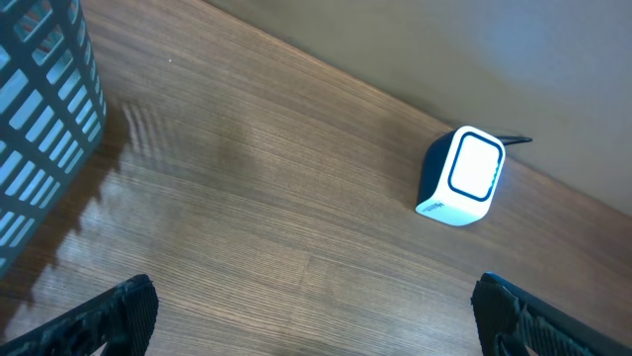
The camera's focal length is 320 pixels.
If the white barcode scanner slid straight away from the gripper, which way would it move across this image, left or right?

Right

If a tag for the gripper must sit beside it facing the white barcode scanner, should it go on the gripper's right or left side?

Right

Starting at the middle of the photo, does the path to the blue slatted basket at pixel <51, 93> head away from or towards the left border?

Towards

